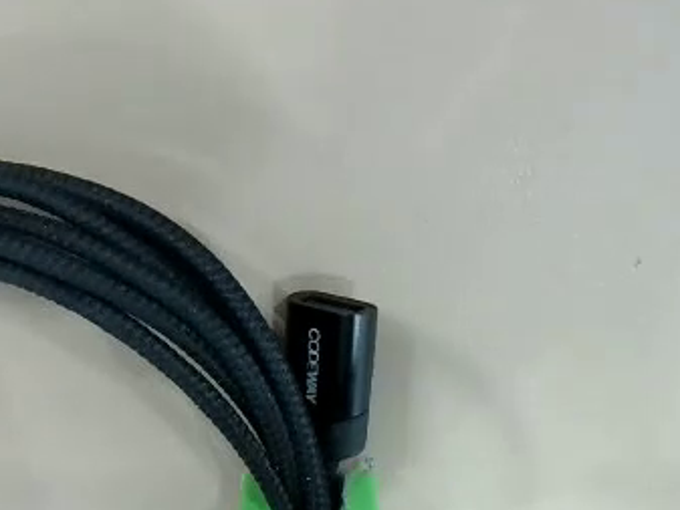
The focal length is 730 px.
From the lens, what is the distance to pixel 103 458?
14.8 centimetres

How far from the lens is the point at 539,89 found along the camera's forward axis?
13.4 cm

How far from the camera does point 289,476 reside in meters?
0.129

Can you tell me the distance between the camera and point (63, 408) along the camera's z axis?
144 millimetres

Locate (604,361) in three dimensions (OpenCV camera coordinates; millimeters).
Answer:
(58, 22, 152)

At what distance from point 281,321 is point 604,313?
68mm

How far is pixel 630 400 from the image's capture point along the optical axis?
0.156 m

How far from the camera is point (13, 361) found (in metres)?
0.140

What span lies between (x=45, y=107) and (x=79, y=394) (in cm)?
5.9

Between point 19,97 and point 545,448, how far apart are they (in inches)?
5.22

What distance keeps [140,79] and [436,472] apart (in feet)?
0.338

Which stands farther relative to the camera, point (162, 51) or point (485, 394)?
point (485, 394)

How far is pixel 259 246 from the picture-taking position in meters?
0.138

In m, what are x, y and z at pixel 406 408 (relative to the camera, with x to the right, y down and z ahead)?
(0.014, 0.032, 0.151)

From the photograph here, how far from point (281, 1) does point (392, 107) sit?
28 mm

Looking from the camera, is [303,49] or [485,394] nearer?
[303,49]

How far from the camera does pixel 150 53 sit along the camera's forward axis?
12.6 cm

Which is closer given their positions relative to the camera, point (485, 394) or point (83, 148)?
point (83, 148)

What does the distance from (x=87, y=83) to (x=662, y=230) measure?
0.385 feet

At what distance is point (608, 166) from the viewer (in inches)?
5.48

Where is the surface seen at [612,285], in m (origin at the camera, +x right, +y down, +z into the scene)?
(0.057, 0.005, 0.147)
